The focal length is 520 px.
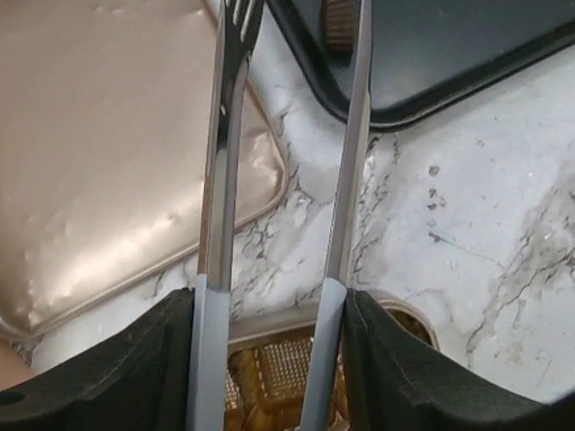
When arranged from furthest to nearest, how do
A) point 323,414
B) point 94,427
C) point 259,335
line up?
1. point 259,335
2. point 323,414
3. point 94,427

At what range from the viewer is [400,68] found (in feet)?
0.919

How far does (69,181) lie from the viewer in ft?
0.940

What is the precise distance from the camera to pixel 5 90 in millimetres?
294

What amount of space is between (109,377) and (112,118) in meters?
0.229

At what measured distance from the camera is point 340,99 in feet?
0.901

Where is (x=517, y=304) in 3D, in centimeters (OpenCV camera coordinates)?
(12.2, 4.7, 26.9)

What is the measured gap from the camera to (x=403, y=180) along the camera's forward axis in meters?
0.278

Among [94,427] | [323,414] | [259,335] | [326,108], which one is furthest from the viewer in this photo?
[326,108]

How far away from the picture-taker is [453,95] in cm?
25.5

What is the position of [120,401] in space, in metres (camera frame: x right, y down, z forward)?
(-0.026, 0.029, 0.080)

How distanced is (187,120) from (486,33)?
0.551 ft

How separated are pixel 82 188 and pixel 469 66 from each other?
220 mm

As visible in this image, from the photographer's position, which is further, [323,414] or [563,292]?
[563,292]

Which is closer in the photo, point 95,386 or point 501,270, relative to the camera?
point 95,386

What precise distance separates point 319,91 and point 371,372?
0.617ft

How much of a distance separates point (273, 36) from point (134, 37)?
0.077m

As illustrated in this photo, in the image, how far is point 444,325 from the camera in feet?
0.889

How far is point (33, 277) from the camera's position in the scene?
285 millimetres

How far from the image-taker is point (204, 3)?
28.8 centimetres

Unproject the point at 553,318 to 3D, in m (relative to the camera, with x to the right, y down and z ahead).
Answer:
(0.141, 0.055, 0.267)

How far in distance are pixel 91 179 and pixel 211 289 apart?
0.591ft

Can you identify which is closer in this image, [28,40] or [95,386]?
[95,386]
